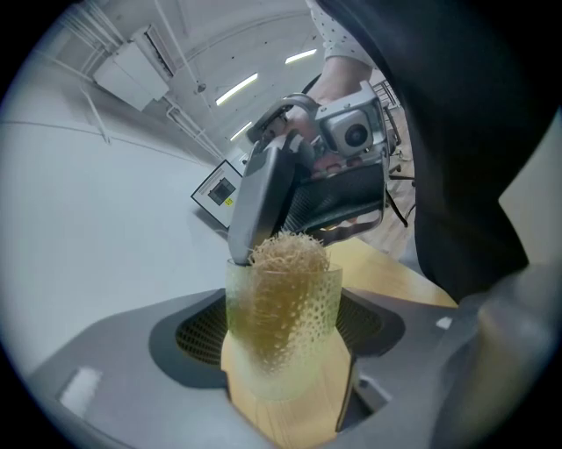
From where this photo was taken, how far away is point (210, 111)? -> 302.5 cm
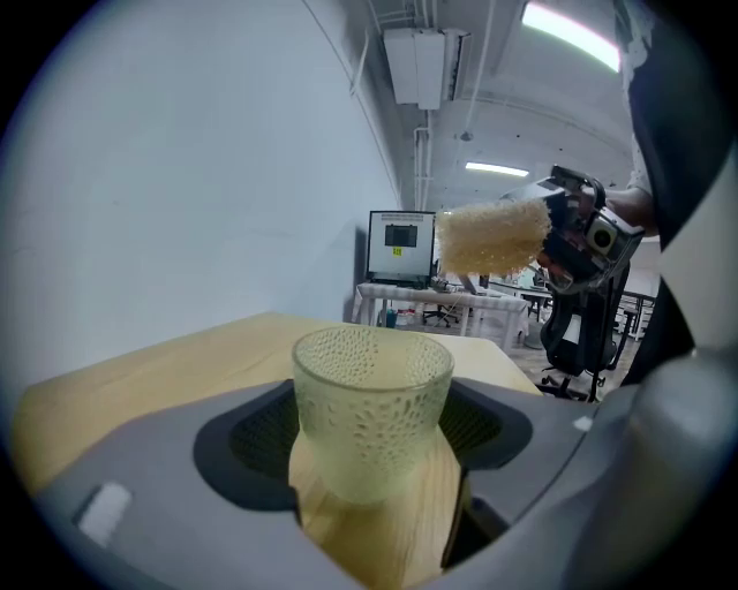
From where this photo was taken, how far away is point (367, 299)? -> 104.1 cm
